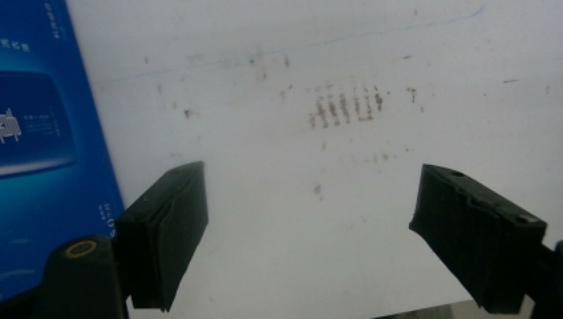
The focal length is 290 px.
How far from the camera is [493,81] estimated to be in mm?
278

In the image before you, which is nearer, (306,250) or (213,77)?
(213,77)

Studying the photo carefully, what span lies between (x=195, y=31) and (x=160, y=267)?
0.776ft

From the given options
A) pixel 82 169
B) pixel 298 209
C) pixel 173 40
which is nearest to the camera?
pixel 82 169

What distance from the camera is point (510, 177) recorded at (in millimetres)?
299

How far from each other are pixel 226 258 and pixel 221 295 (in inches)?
1.76

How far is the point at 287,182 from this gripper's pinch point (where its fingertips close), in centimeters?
17.4

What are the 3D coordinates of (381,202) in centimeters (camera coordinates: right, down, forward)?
(10.3, 4.4, 29.7)

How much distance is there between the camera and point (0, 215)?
0.158m

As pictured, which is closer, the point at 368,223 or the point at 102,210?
the point at 102,210

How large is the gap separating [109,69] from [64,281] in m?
0.253

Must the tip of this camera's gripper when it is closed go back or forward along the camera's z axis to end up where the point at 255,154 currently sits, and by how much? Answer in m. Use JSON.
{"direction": "forward", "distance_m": 0.165}

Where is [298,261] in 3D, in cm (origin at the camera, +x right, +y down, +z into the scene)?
(1.7, 10.7, 30.5)

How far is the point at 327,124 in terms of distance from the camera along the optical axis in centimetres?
27.7

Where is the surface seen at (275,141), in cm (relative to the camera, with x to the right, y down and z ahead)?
(-0.6, -1.7, 27.7)

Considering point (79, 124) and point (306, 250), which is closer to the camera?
point (79, 124)

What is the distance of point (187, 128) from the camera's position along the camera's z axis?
0.885 ft

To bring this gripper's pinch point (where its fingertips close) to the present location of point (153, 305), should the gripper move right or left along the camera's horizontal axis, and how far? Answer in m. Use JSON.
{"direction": "left", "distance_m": 0.041}

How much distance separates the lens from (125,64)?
0.256m

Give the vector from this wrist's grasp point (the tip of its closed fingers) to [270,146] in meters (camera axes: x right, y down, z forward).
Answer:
(-0.021, -0.020, 0.165)

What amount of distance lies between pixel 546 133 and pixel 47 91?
1.465ft

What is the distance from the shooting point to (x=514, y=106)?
0.284 m

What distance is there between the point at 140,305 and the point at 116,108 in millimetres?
239

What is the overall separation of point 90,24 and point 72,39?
0.066 feet

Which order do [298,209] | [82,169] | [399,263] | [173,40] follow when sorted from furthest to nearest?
[399,263]
[298,209]
[173,40]
[82,169]

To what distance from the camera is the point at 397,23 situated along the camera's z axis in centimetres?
26.2

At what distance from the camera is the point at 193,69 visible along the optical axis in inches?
10.23
